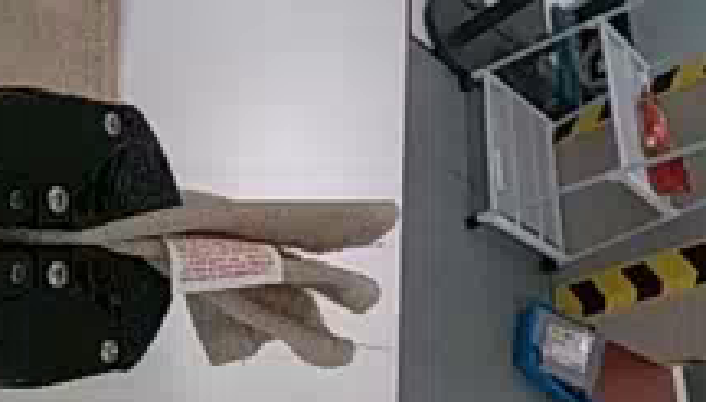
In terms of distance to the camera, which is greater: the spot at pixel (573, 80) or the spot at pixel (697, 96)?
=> the spot at pixel (573, 80)
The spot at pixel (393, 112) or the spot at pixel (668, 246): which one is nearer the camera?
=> the spot at pixel (393, 112)
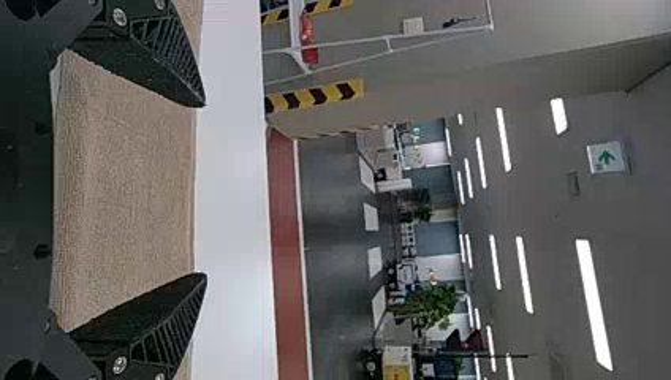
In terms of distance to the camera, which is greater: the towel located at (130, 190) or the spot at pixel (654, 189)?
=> the spot at pixel (654, 189)
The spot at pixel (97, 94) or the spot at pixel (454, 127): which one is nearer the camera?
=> the spot at pixel (97, 94)
